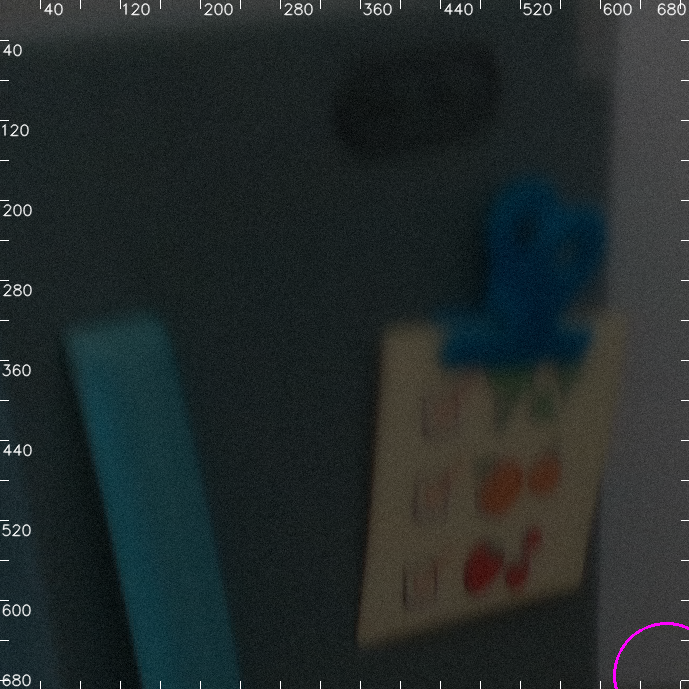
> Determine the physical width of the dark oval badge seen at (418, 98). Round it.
Approx. 2 centimetres.
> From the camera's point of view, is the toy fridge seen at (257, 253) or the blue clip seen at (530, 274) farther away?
The blue clip.
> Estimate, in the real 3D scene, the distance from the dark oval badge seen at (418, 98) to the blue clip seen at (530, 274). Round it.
Approx. 5 centimetres.
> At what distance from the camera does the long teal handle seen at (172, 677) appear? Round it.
Approx. 25 centimetres.
